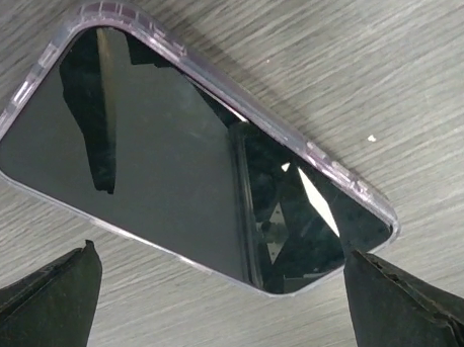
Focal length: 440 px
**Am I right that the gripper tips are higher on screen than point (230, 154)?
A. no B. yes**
A

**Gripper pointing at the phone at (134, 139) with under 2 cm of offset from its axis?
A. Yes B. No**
B

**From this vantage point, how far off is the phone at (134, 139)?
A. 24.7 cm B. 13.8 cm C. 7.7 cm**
B

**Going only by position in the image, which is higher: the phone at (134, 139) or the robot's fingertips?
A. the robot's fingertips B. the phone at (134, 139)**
B

